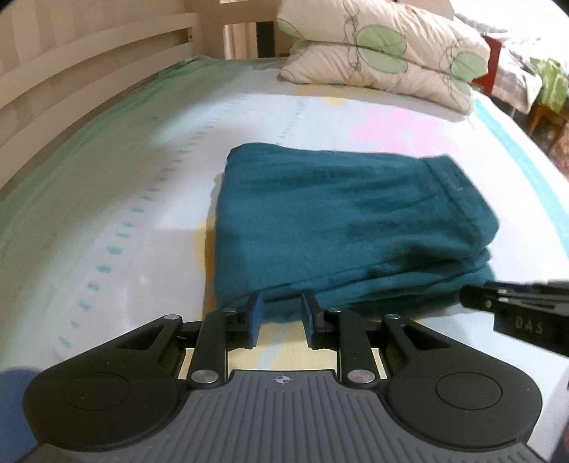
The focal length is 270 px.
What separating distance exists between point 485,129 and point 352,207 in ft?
1.989

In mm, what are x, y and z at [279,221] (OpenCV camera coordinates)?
(-5, -22, 262)

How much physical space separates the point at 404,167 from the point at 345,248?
142 mm

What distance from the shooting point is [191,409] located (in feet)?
0.164

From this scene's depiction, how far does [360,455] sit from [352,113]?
0.587 meters

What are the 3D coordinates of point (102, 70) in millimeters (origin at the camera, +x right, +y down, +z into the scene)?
(-528, -501, 513)

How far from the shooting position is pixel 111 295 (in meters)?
0.235

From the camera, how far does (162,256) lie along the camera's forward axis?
0.271 metres

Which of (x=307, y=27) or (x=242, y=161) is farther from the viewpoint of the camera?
(x=307, y=27)

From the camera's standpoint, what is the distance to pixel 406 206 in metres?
0.260

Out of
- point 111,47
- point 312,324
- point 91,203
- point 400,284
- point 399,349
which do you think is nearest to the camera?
point 399,349

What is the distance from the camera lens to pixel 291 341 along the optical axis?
0.214 metres

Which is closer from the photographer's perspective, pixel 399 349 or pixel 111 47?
pixel 399 349

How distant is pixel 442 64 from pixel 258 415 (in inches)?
31.47

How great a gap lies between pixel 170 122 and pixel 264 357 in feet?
1.746

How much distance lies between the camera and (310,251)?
234 mm

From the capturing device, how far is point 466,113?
0.566 meters

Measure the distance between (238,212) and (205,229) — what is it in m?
0.054

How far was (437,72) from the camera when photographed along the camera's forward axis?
52.5 cm

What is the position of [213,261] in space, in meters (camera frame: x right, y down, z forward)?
(-0.073, 0.018, 0.269)

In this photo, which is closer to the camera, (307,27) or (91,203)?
(91,203)

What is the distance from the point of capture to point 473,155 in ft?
1.416

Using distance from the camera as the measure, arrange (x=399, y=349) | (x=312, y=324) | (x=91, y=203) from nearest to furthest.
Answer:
(x=399, y=349) → (x=312, y=324) → (x=91, y=203)
